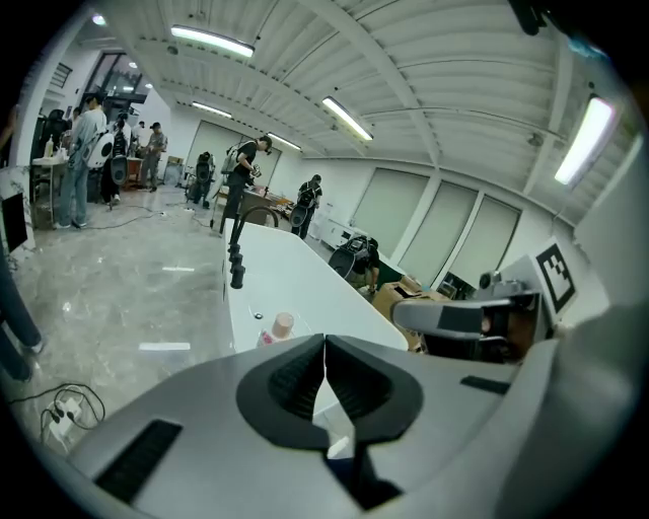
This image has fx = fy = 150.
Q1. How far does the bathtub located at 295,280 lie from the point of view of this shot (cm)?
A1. 144.2cm.

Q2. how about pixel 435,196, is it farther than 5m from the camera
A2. Nope.

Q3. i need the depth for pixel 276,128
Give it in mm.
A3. 3705mm.

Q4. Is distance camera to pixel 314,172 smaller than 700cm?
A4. Yep.

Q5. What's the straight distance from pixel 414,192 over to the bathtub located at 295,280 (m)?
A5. 3.335m.

